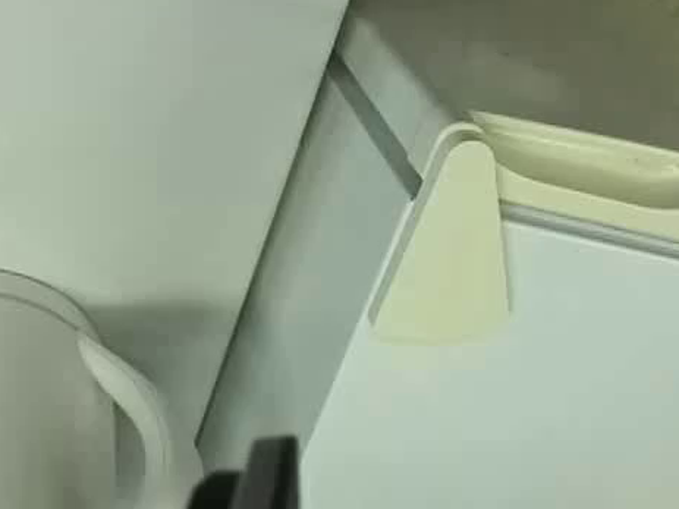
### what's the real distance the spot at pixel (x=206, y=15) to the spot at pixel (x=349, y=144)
~10 cm

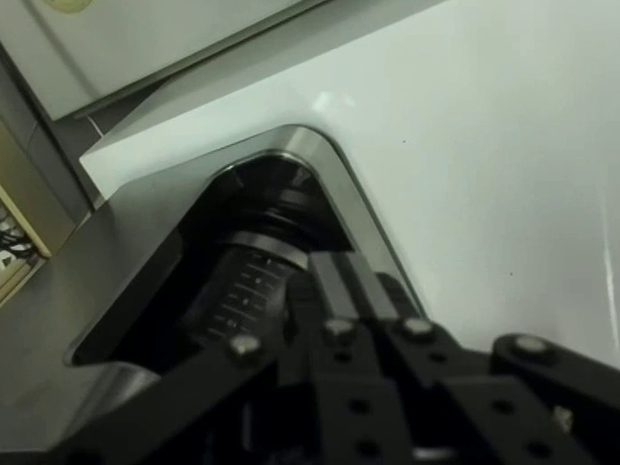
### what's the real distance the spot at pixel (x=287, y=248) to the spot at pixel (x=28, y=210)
~30 cm

